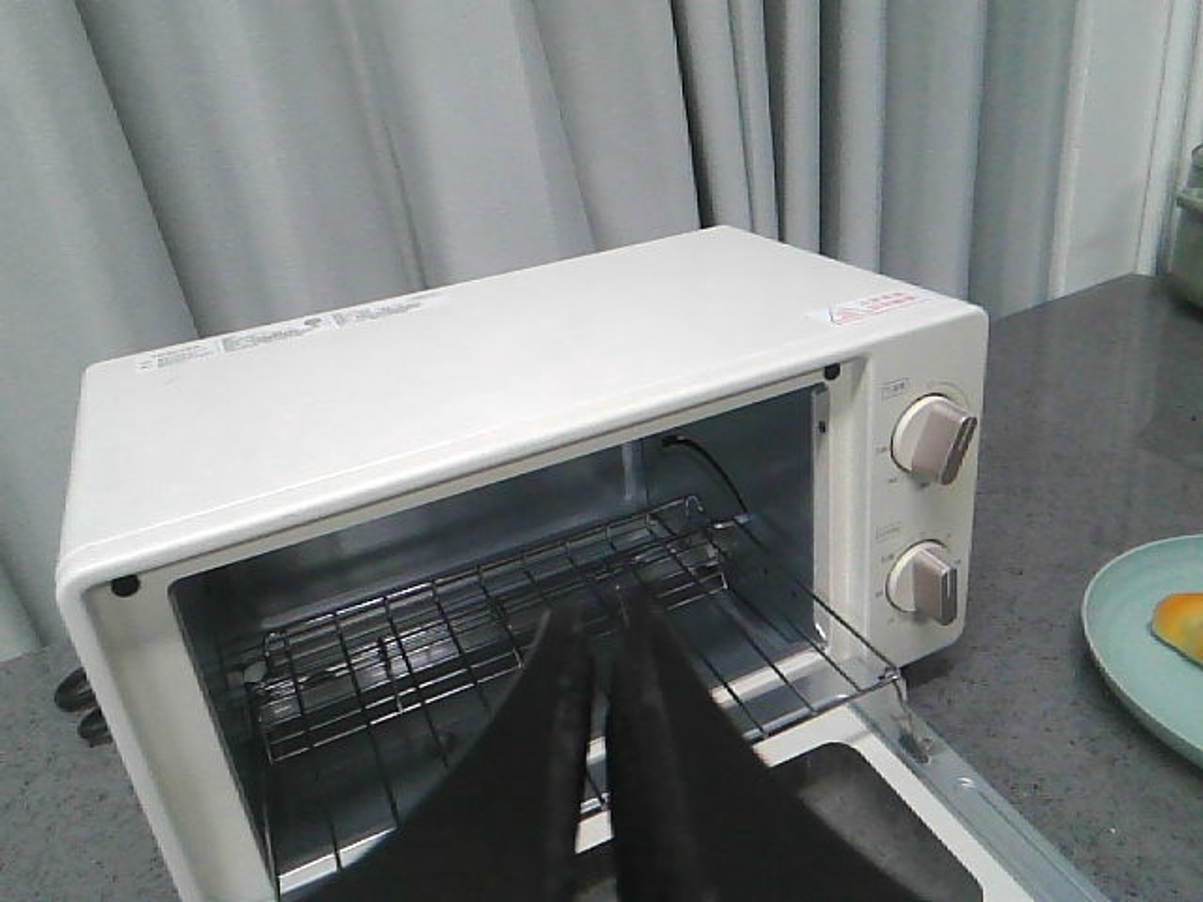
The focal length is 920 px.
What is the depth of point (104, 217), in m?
0.517
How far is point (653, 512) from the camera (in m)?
0.565
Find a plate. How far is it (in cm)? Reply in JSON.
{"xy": [1155, 681], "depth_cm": 44.7}
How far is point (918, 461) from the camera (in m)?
0.382
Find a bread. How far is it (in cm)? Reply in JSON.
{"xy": [1175, 624], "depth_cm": 47.1}
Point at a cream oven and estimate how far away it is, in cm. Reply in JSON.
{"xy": [331, 512], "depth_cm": 29.5}
